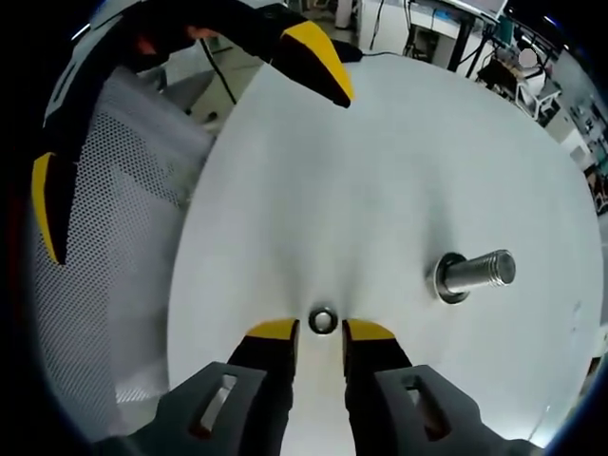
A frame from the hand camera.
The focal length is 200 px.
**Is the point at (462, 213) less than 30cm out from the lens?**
yes

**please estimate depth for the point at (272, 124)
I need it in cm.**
It's 18.3cm away.

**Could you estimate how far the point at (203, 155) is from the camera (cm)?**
I'd estimate 17.9cm.

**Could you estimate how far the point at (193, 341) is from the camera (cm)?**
It's about 12.3cm away.

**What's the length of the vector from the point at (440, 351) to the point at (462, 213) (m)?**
It's about 0.116m.

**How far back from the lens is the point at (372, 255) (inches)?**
5.4in from the camera.

